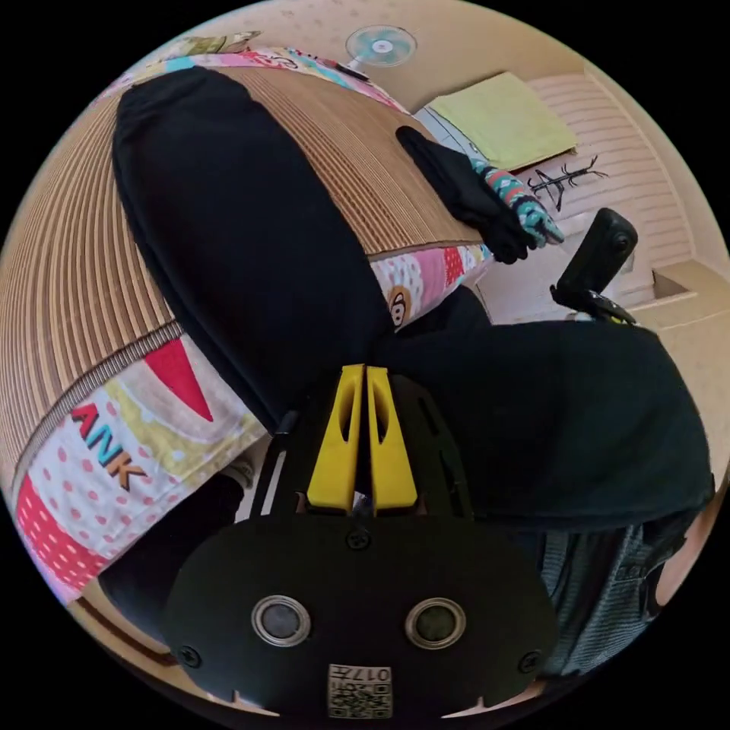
Question: Which one is more distant from the lens: the spot at pixel (535, 265) or the spot at pixel (442, 222)?
Answer: The spot at pixel (535, 265).

Question: How far off is the spot at pixel (535, 265) from the spot at pixel (474, 225)?
Answer: 213.2 cm.

Question: Which is the closer of the two, the spot at pixel (494, 242) or the spot at pixel (207, 365)?
Answer: The spot at pixel (207, 365).

Question: Distance from the spot at pixel (494, 242) to the spot at pixel (442, 222)?
Answer: 42.3 cm.

Question: From where this photo was taken, how far away is the spot at pixel (197, 353)?
Answer: 12.8 cm.

Question: I want to know how far the spot at pixel (474, 225) is from the camera.
Answer: 64.6 cm.

Question: At what distance from the camera does the spot at pixel (188, 370) appear?
Answer: 12.4 cm.

